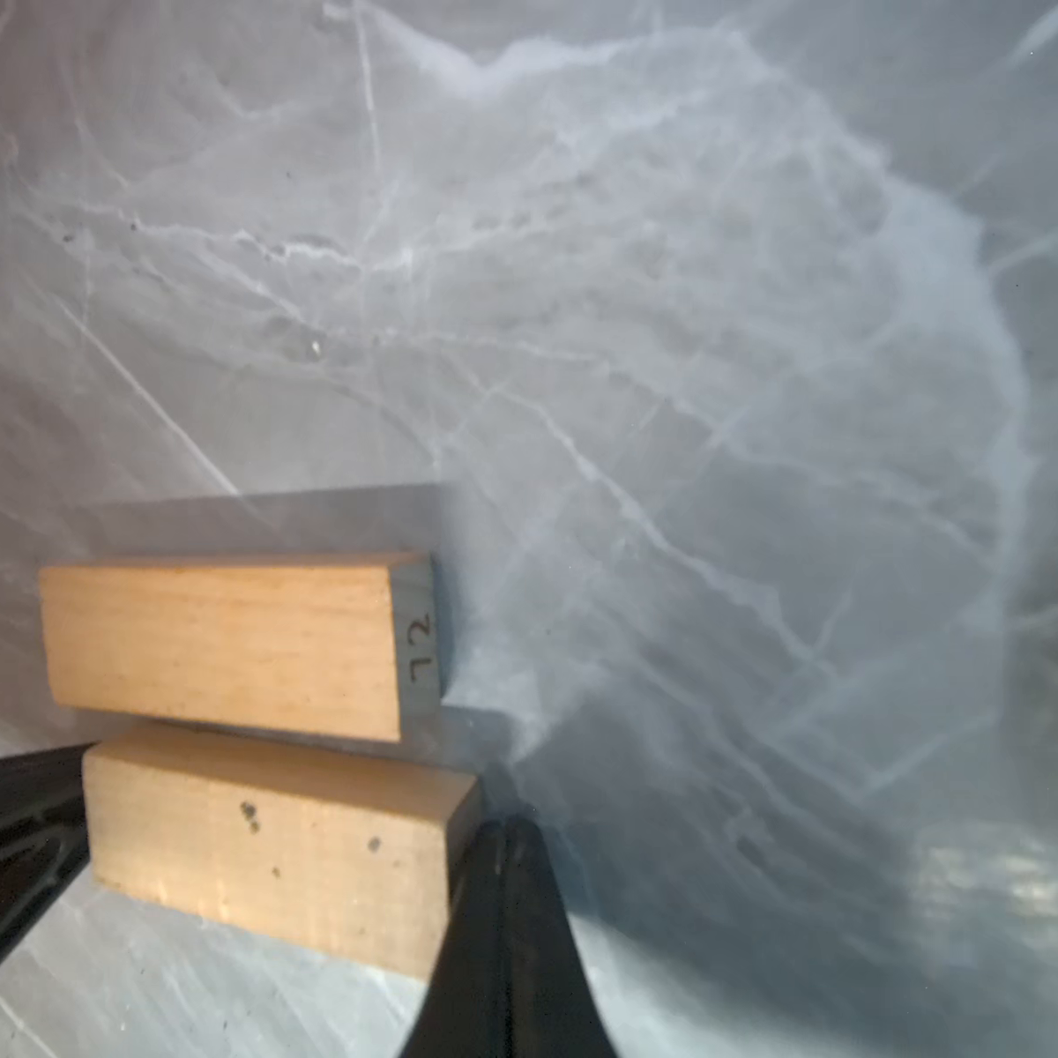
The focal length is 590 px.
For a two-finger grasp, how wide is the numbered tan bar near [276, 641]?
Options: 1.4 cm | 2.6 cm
2.6 cm
